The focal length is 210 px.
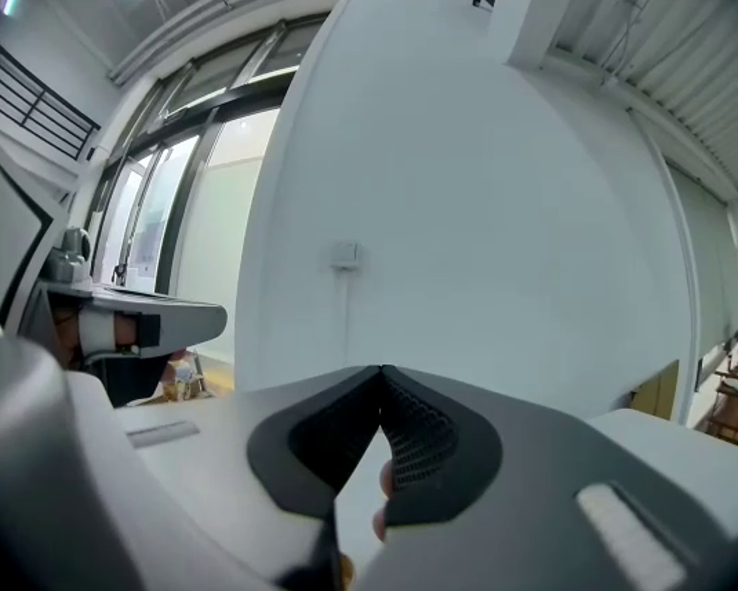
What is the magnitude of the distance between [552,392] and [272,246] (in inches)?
39.36

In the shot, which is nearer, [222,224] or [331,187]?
[331,187]

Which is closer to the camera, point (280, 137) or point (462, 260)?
point (462, 260)

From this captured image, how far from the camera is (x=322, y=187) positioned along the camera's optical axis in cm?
62.8

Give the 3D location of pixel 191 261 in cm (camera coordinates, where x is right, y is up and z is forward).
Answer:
(-107.9, 17.0, 104.4)

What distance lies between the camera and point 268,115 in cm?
101.3

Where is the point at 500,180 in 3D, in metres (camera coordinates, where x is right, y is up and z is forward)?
(0.435, 0.374, 0.545)

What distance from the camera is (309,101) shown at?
656 mm

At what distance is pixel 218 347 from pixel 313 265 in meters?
0.885

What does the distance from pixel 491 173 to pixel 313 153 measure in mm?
634

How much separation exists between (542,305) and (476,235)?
0.993ft

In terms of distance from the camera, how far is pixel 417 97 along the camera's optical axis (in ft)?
1.944

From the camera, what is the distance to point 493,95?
1.793ft

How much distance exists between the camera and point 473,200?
0.557 m

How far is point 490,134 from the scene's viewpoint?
55.0 cm

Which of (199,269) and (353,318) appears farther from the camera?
(199,269)

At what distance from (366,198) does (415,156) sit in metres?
0.227

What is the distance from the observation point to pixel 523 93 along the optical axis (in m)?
0.524

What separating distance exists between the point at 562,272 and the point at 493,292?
267 mm

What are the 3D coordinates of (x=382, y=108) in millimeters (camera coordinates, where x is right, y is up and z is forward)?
(42, 715, 610)

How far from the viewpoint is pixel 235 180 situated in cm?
100.7
